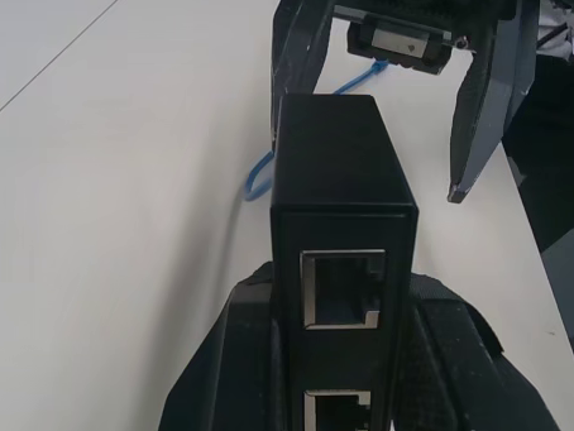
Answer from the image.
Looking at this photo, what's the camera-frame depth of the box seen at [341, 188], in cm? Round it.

Roughly 7 cm.

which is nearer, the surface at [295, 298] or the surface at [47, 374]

The surface at [295, 298].

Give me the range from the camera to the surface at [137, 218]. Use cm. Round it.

Roughly 28 cm.

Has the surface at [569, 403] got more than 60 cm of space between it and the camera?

No.

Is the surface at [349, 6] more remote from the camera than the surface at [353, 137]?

Yes.

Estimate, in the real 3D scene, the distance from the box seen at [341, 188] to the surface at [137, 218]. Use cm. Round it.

Roughly 23 cm.

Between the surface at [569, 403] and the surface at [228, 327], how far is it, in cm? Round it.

Roughly 25 cm.

